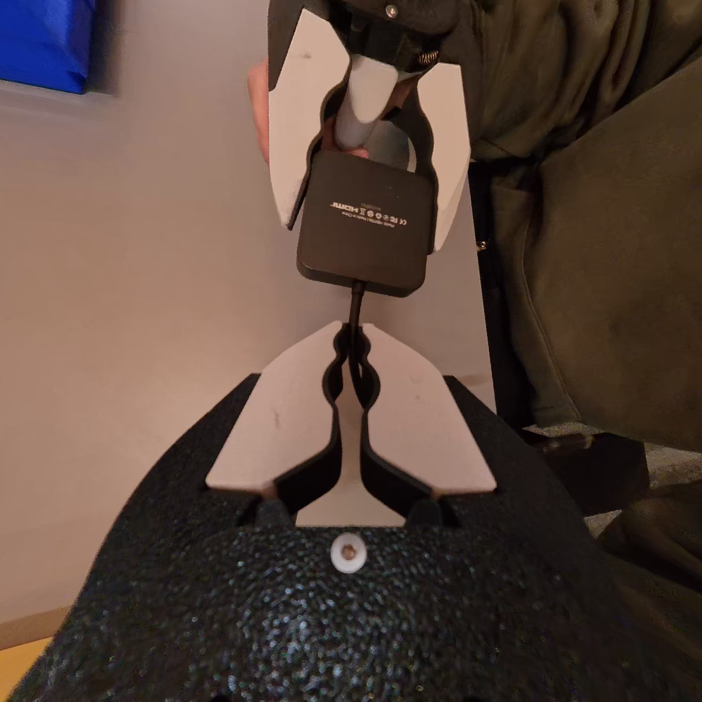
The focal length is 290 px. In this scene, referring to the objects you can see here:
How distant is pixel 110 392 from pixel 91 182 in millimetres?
189

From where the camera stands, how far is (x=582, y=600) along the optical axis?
47mm

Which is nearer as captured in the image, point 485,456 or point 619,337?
point 485,456

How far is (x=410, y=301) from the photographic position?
0.326m

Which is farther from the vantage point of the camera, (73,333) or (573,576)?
(73,333)

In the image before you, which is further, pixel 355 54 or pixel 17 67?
pixel 17 67

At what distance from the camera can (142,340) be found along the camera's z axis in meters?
0.266

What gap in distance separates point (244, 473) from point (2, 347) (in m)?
0.319

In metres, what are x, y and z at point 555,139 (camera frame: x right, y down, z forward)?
(0.219, -0.226, 0.315)

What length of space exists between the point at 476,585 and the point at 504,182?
43.9 cm

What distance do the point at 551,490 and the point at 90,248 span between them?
0.359 meters

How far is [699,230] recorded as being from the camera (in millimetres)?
227

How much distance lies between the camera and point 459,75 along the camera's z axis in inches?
5.91

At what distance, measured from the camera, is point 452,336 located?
33.4 centimetres

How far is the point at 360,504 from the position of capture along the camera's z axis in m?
0.299

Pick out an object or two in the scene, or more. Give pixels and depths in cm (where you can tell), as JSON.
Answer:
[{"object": "switch", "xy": [364, 227], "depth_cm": 13.5}, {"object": "thin black cable", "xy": [355, 304]}]

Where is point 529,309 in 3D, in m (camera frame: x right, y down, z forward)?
(0.204, -0.048, 0.336)

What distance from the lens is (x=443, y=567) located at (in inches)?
1.86
